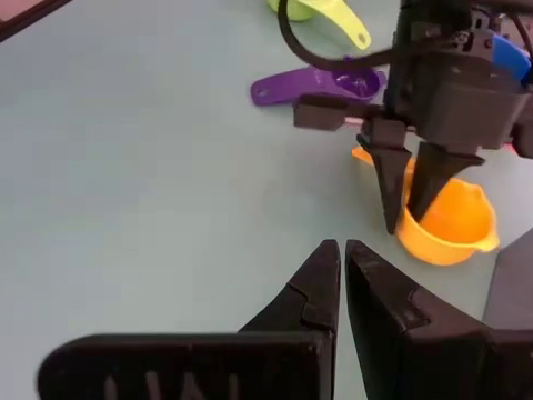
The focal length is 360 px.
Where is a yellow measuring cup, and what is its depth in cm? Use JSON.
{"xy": [453, 232], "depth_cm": 29.9}
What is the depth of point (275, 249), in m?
0.269
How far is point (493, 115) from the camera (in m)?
0.190
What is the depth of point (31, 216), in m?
0.237
